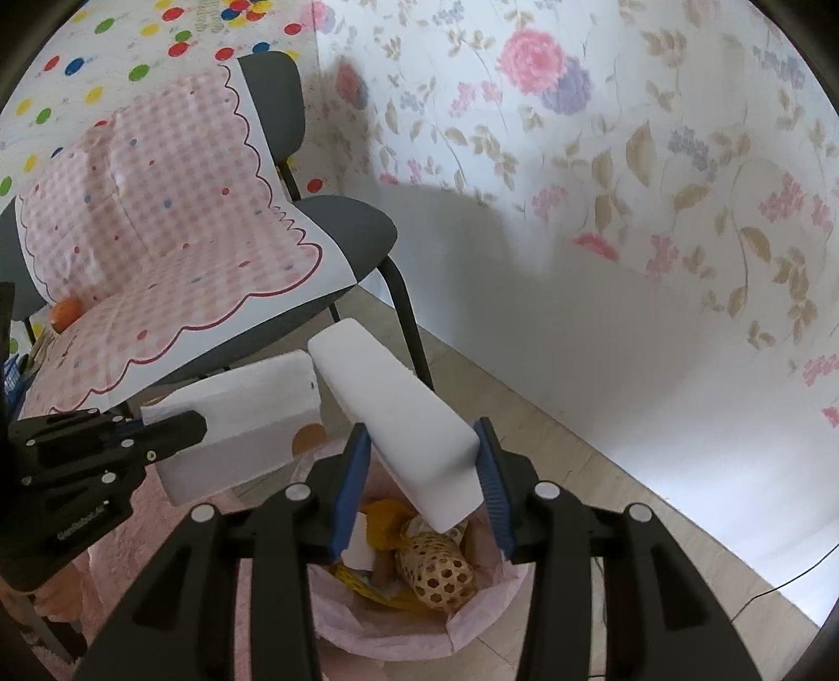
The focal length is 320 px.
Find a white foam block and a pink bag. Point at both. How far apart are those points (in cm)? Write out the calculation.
White foam block: at (426, 445), depth ≈ 10.5 cm
Pink bag: at (362, 627), depth ≈ 26.2 cm
Offset in the image plane ≈ 28.6 cm
Depth offset = 26.2 − 10.5 = 15.7 cm
Straight-line distance = √(offset in the image plane² + depth offset²) = √(28.6² + 15.7²) = 32.6 cm
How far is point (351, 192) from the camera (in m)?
0.827
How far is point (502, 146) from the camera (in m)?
0.423
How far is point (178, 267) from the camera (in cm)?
38.0
